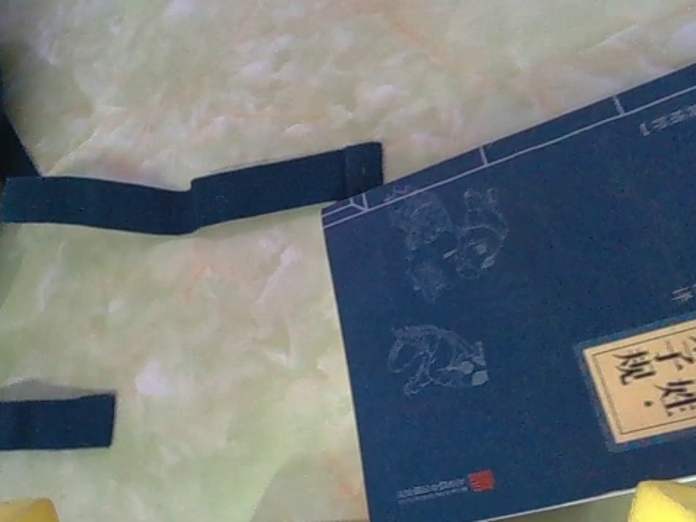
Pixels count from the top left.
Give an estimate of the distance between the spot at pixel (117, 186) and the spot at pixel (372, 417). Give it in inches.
7
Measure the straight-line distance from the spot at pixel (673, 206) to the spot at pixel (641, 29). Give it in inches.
3
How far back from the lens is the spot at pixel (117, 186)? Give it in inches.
11
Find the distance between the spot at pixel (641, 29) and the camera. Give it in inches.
9
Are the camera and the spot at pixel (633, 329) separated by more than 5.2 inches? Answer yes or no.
Yes.
